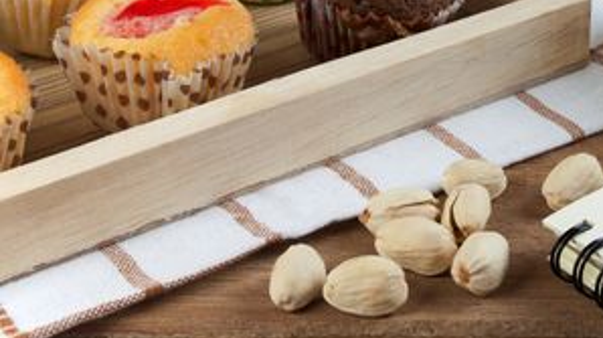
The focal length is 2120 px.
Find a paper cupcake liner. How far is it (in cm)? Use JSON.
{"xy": [142, 81], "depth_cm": 66.1}
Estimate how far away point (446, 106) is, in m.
0.688
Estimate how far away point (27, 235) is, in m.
0.603
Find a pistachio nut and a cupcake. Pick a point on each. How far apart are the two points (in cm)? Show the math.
Pistachio nut: pixel (367, 286), depth ≈ 59.7 cm
Cupcake: pixel (154, 49), depth ≈ 66.0 cm
Gap across the image ≈ 9.6 cm
Depth gap = 66.0 - 59.7 = 6.3 cm
Distance = sqrt(gap across the image^2 + depth gap^2) = sqrt(9.6^2 + 6.3^2) = 11.5 cm
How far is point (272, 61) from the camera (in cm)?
72.7
